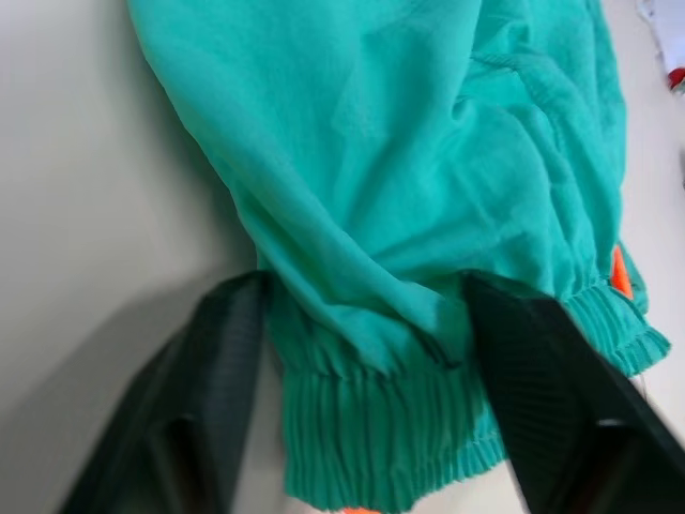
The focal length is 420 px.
Could you estimate how far pixel (x=593, y=240) is from the camera?
[A] 13.2 centimeters
[B] 22.7 centimeters
A
Depth of pixel (x=262, y=50) from the viewer?
[A] 9.6 centimeters
[B] 5.1 centimeters
A
What is the depth value of pixel (x=488, y=369)?
[A] 4.0 centimeters
[B] 18.3 centimeters
[C] 8.5 centimeters
[D] 1.8 centimeters
C
What distance is there between pixel (x=427, y=318) and pixel (x=593, y=240)?
[A] 3.7 centimeters
[B] 7.6 centimeters
[C] 0.9 centimeters
[D] 1.8 centimeters
B
Report the point-to-point distance between pixel (x=400, y=479) and pixel (x=491, y=229).
[A] 10.6 centimeters
[B] 6.1 centimeters
B
